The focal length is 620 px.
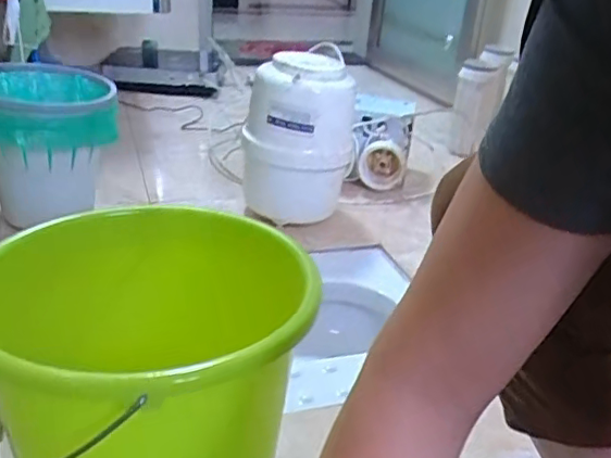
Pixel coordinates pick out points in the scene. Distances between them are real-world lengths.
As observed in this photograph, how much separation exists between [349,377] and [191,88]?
1.463m

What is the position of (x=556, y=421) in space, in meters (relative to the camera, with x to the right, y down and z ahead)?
(0.208, 0.160, 0.515)

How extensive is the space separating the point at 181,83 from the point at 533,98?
1.967m

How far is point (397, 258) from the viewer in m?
1.296

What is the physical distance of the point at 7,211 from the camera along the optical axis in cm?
121.2

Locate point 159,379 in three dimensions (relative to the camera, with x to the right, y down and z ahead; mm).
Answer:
(-105, 108, 446)

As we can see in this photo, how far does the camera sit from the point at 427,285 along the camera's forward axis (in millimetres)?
338

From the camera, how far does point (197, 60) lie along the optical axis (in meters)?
2.249

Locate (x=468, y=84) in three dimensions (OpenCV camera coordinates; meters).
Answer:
(0.460, -0.410, 1.754)

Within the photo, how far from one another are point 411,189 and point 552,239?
50.02 inches

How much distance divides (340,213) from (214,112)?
71.1cm

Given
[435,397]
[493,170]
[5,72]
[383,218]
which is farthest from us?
[383,218]

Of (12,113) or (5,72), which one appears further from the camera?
(5,72)

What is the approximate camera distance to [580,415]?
0.517 meters

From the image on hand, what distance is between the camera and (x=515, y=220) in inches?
11.62

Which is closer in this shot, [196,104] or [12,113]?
[12,113]

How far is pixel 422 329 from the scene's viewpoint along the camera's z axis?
0.334 metres

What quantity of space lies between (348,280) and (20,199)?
652 mm

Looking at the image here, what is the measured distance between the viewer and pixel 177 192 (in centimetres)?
144.6

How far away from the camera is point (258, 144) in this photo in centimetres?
120.2

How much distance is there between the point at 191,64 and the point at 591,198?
2128mm

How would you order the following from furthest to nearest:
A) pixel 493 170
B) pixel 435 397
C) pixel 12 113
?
pixel 12 113
pixel 435 397
pixel 493 170

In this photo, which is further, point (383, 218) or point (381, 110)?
point (381, 110)
